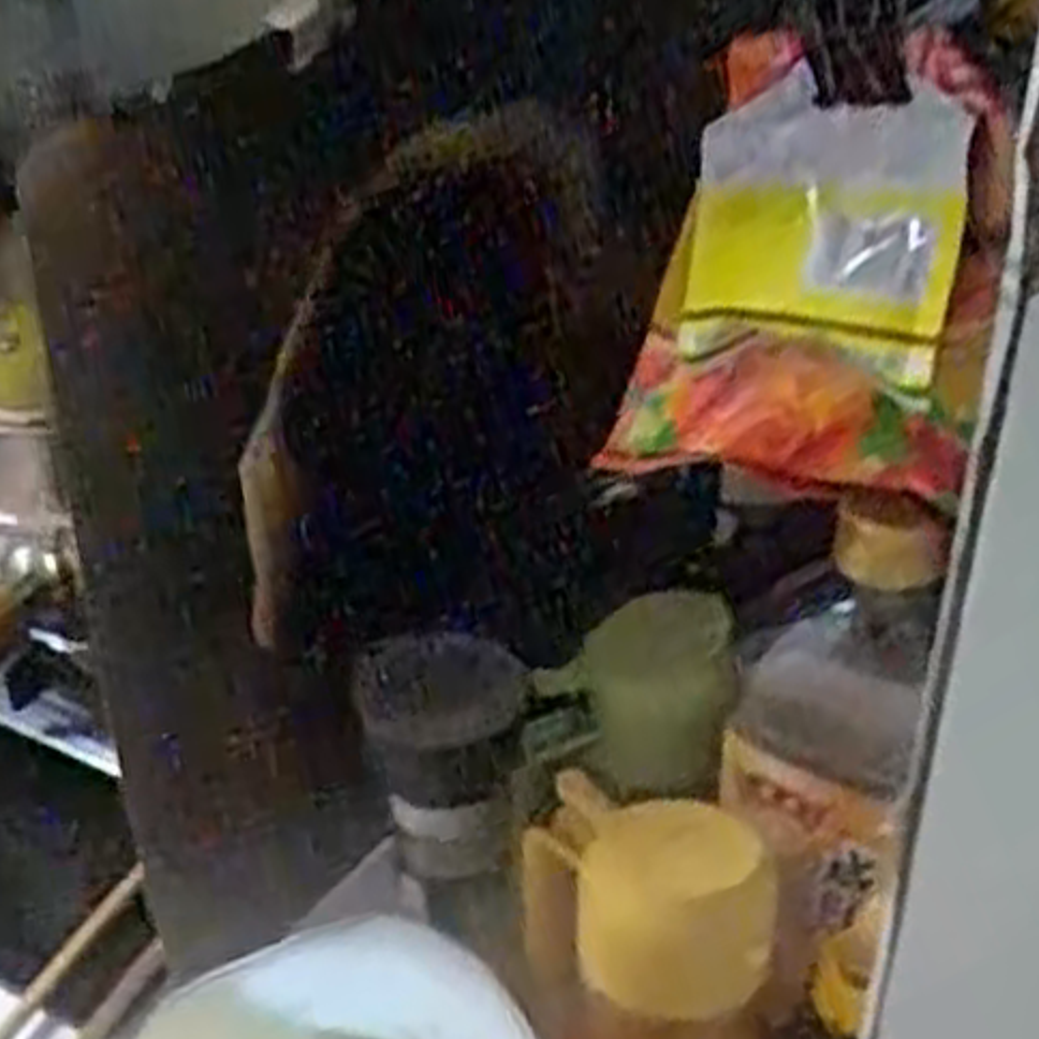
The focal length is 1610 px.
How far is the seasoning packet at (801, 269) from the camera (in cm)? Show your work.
Endpoints: (920, 30), (847, 493)
Physical size: about 13.5 cm
Apparent size = sqrt((920 - 847)^2 + (493 - 30)^2) = 469 px
Depth = focal length * physical size / apparent size = 1610 * 13.5 / 469 = 46.3 cm
